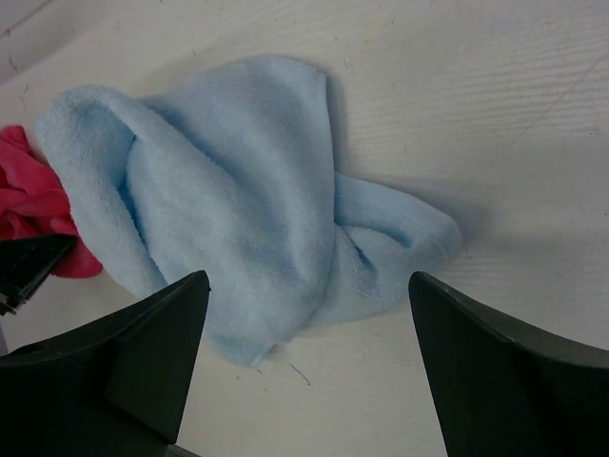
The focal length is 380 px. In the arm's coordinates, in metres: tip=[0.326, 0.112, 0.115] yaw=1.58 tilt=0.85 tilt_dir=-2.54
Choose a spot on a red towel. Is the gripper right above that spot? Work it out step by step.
Red towel: pixel (34, 205)
Where the gripper would land: (383, 242)
Error right in the image ≈ -0.407 m
Error up in the image ≈ -0.006 m (measured in the arm's xy plane; from this camera angle, the point appears above the landing spot)
Image right, in the arm's axes = (cos(yaw), sin(yaw)) = (cos(1.58), sin(1.58)) = (-0.009, 1.000)
Image up, in the arm's axes = (-sin(yaw), cos(yaw)) = (-1.000, -0.009)
Move = error right × image right + error up × image up = -0.407 × (-0.009, 1.000) + (-0.006) × (-1.000, -0.009) = (0.010, -0.407) m
New position = tip + move = (0.326, 0.112) + (0.010, -0.407) = (0.336, -0.295) m
Distance to move = √(0.010² + (-0.407)²) = 0.407 m
Lined up (within 0.02 m)? 0.407 ≥ 0.02, so no
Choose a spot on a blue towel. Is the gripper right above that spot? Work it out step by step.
Blue towel: pixel (207, 175)
Where the gripper would land: (383, 242)
Error right in the image ≈ -0.093 m
Error up in the image ≈ 0.036 m
Image right, in the arm's axes = (cos(yaw), sin(yaw)) = (cos(1.58), sin(1.58)) = (-0.009, 1.000)
Image up, in the arm's axes = (-sin(yaw), cos(yaw)) = (-1.000, -0.009)
Move = error right × image right + error up × image up = -0.093 × (-0.009, 1.000) + 0.036 × (-1.000, -0.009) = (-0.035, -0.093) m
New position = tip + move = (0.326, 0.112) + (-0.035, -0.093) = (0.291, 0.019) m
Distance to move = √((-0.035)² + (-0.093)²) = 0.099 m
Lined up (within 0.02 m)? 0.099 ≥ 0.02, so no
